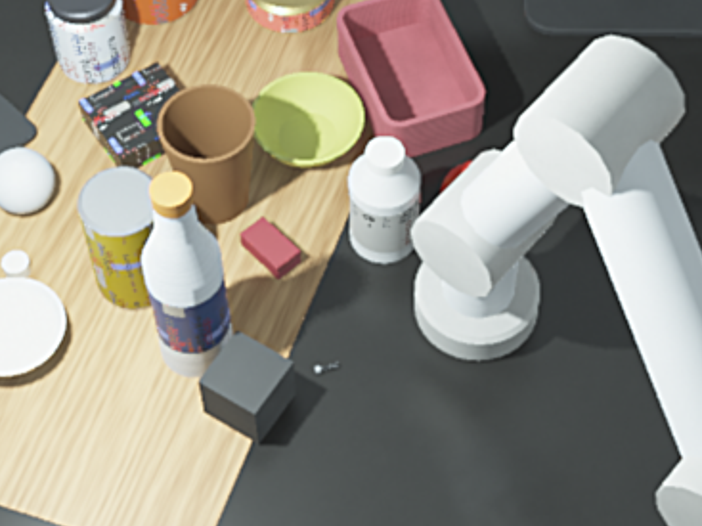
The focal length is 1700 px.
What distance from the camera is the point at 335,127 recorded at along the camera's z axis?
1.533 metres

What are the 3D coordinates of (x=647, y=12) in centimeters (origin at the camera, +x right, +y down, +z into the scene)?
(28.2, -23.8, 159.5)

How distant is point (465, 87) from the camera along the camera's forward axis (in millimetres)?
1535

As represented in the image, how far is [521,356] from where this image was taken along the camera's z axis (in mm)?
1413

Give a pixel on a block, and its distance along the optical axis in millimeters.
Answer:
[270,247], 1448 millimeters

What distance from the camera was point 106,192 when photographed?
135.7 cm

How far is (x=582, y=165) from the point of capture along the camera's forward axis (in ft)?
3.583

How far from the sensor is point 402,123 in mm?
1478

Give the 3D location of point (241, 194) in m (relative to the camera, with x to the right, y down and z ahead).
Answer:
(-0.093, -0.059, 1.459)

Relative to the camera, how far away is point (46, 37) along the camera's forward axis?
5.244 ft

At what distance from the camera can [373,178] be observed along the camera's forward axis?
1.383 meters
